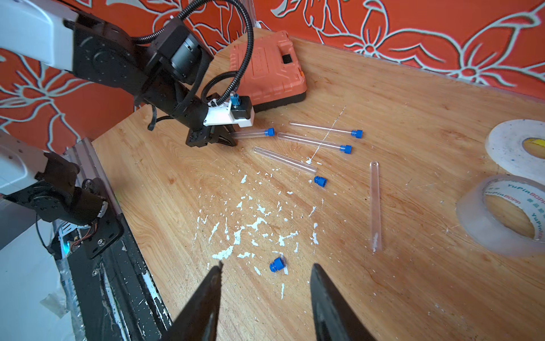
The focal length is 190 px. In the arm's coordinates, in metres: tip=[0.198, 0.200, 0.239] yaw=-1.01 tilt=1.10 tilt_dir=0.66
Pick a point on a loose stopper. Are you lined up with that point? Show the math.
Loose stopper: pixel (320, 180)
Where the gripper would land if it went straight down: (296, 302)
Offset right in the picture ≈ 0.058 m
Offset up in the picture ≈ 0.175 m
Picture right, in the arm's axes = (cos(yaw), sin(yaw)) = (cos(-1.01), sin(-1.01)) = (0.532, -0.847)
Picture up, in the arm's axes = (-sin(yaw), cos(yaw)) = (0.847, 0.532)
Move = offset right × picture right + offset up × picture up = 0.058 × (0.532, -0.847) + 0.175 × (0.847, 0.532) = (0.179, 0.044) m
New position = tip + move = (0.198, 0.200) + (0.179, 0.044) = (0.377, 0.244) m
Length of the move = √(0.179² + 0.044²) = 0.184 m
Lined up (within 0.02 m)? 0.184 ≥ 0.02, so no
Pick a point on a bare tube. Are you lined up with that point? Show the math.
Bare tube: pixel (375, 206)
Where the gripper would land if it went straight down: (296, 302)
Offset right in the picture ≈ 0.142 m
Offset up in the picture ≈ 0.125 m
Picture right, in the arm's axes = (cos(yaw), sin(yaw)) = (cos(-1.01), sin(-1.01)) = (0.532, -0.847)
Picture up, in the arm's axes = (-sin(yaw), cos(yaw)) = (0.847, 0.532)
Move = offset right × picture right + offset up × picture up = 0.142 × (0.532, -0.847) + 0.125 × (0.847, 0.532) = (0.181, -0.054) m
New position = tip + move = (0.198, 0.200) + (0.181, -0.054) = (0.379, 0.146) m
Length of the move = √(0.181² + (-0.054)²) = 0.189 m
Lined up (within 0.02 m)? 0.189 ≥ 0.02, so no
